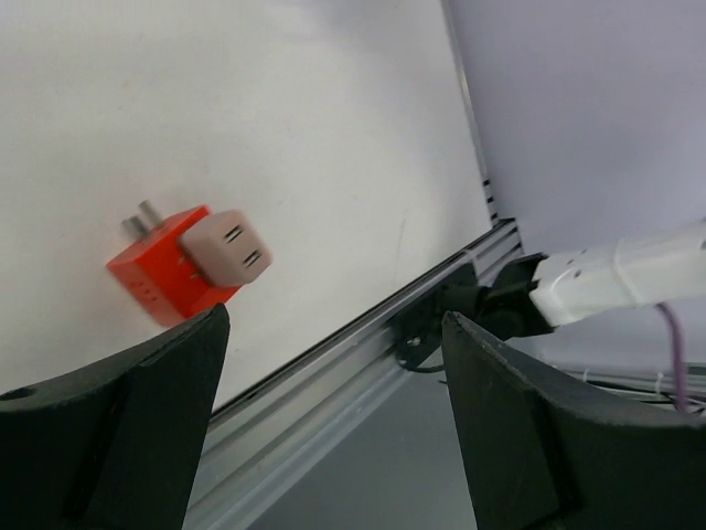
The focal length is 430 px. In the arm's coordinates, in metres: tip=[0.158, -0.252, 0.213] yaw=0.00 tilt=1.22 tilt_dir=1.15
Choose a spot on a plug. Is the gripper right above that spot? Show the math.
Plug: pixel (224, 245)
Where the gripper would land: (116, 322)
Error right in the image ≈ 0.017 m
Error up in the image ≈ 0.042 m
Image right, in the arm's axes = (cos(yaw), sin(yaw)) = (cos(0.00), sin(0.00)) = (1.000, 0.000)
Image up, in the arm's axes = (-sin(yaw), cos(yaw)) = (0.000, 1.000)
Move = error right · image right + error up · image up = 0.017 · (1.000, 0.000) + 0.042 · (0.000, 1.000) = (0.017, 0.042) m
Goal = tip + move = (0.158, -0.252) + (0.017, 0.042) = (0.175, -0.210) m
Length of the move = √(0.017² + 0.042²) = 0.045 m
Lined up (within 0.02 m)? 0.045 ≥ 0.02, so no
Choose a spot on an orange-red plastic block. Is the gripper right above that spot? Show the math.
Orange-red plastic block: pixel (156, 271)
Where the gripper would land: (116, 322)
Error right in the image ≈ 0.000 m
Error up in the image ≈ 0.030 m
Image right, in the arm's axes = (cos(yaw), sin(yaw)) = (cos(0.00), sin(0.00)) = (1.000, 0.000)
Image up, in the arm's axes = (-sin(yaw), cos(yaw)) = (0.000, 1.000)
Move = error right · image right + error up · image up = 0.000 · (1.000, 0.000) + 0.030 · (0.000, 1.000) = (0.000, 0.030) m
Goal = tip + move = (0.158, -0.252) + (0.000, 0.030) = (0.158, -0.222) m
Length of the move = √(0.000² + 0.030²) = 0.030 m
Lined up (within 0.02 m)? 0.030 ≥ 0.02, so no
